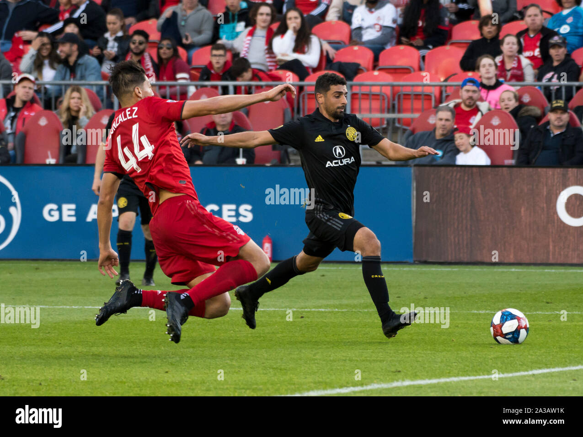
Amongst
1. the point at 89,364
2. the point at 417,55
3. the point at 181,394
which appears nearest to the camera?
the point at 181,394

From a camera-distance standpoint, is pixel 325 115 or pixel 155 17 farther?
pixel 155 17

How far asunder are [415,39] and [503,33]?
1.58 metres

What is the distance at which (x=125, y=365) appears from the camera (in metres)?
5.82

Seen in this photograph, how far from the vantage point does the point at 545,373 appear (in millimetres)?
5425

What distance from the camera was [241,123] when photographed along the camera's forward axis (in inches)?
524

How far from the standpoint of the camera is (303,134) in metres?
7.25

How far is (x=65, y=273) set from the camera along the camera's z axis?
1171cm

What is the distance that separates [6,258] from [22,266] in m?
0.77

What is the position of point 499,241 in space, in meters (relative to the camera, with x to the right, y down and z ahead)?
(2.93, 0.32, 12.12)

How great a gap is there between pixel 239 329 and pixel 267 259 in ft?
5.00

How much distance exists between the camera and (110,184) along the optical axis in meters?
6.20

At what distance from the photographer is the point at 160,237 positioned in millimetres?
6033

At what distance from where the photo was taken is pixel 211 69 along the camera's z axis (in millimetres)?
14732

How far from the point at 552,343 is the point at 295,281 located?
4.92 meters

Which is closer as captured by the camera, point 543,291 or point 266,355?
point 266,355

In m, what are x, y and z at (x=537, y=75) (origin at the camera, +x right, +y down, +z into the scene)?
(4.00, -2.33, 13.98)

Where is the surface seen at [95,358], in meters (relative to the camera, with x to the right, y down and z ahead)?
(-1.39, 0.99, 6.10)

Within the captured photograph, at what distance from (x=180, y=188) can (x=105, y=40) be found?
37.6ft

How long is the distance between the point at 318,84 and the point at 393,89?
268 inches

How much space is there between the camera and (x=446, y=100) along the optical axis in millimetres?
13661

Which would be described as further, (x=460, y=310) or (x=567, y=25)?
(x=567, y=25)

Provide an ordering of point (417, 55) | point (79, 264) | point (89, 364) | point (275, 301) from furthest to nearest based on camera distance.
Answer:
point (417, 55) > point (79, 264) > point (275, 301) > point (89, 364)
